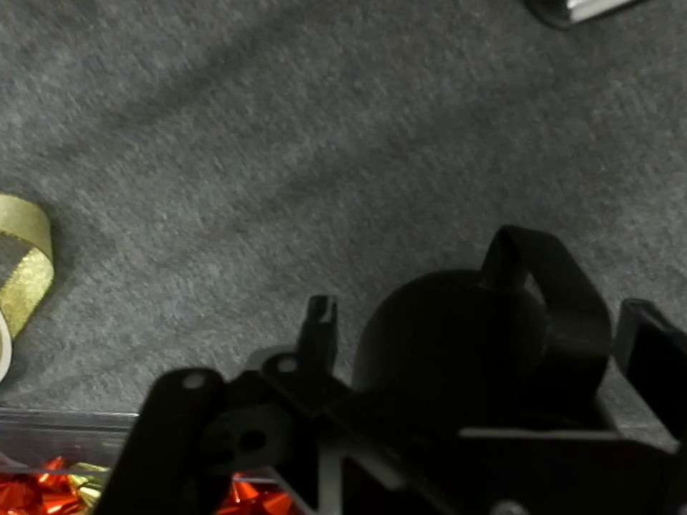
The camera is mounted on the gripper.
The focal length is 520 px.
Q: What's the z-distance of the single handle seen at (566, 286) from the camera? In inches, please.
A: 4.7 inches
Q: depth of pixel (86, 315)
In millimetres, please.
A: 237 millimetres
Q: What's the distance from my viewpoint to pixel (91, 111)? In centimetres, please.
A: 19.6 centimetres
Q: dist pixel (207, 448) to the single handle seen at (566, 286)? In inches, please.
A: 3.3 inches
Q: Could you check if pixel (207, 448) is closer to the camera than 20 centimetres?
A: yep
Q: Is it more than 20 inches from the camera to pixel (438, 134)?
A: nope
